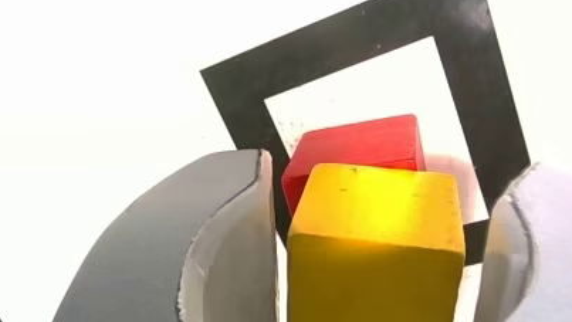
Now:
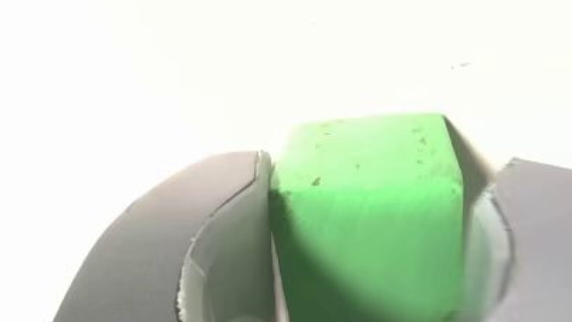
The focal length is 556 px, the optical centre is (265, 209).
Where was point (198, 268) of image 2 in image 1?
moved
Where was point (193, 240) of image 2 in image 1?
moved
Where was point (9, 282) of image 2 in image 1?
out of view
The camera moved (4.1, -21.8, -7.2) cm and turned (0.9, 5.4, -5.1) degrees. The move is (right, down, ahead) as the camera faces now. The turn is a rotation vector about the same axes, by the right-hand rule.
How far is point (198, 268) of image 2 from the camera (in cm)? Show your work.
Match in image 1: it moved, so can't triangulate
Depth by eye ≈ 8.6 cm
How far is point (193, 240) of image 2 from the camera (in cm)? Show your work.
Match in image 1: it moved, so can't triangulate
Depth by eye ≈ 8.7 cm
